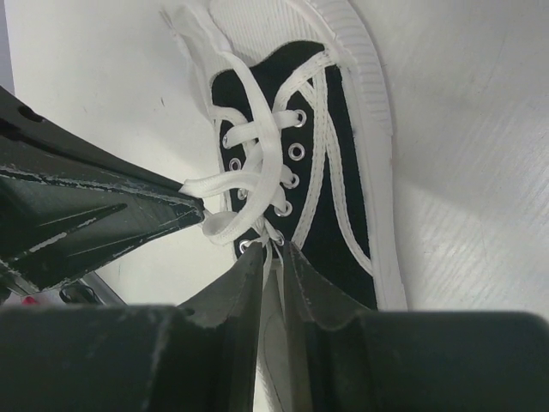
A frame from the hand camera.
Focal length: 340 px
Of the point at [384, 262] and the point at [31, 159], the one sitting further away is the point at [384, 262].
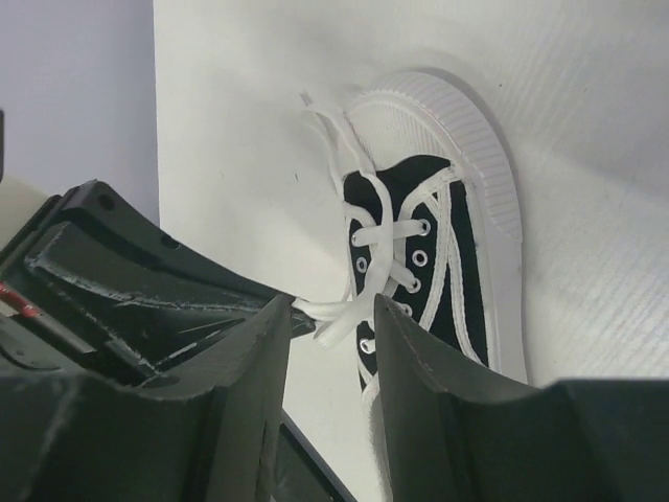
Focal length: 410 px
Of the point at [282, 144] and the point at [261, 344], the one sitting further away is the point at [282, 144].
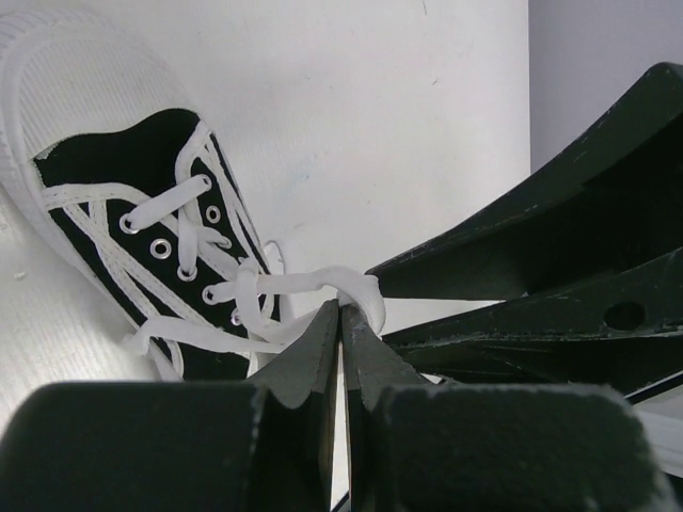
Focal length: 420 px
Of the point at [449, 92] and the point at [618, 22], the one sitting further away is the point at [618, 22].
